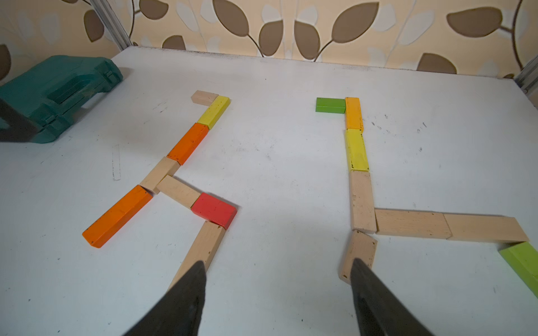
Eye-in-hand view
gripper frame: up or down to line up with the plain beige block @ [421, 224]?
Down
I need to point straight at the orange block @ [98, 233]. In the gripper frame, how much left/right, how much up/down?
Left: 25.3 centimetres / down: 11.6 centimetres
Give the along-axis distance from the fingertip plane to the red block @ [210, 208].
Around 16.4 centimetres
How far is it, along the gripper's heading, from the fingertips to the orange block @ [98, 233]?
Around 13.7 centimetres
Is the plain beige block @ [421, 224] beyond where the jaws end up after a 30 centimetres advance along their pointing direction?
No
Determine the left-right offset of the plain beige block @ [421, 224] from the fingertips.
Right: 20.2 centimetres
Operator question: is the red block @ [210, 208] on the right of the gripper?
No
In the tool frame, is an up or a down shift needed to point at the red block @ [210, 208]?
Down
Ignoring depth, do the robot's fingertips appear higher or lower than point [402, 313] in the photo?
Higher
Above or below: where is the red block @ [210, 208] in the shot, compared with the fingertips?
Above
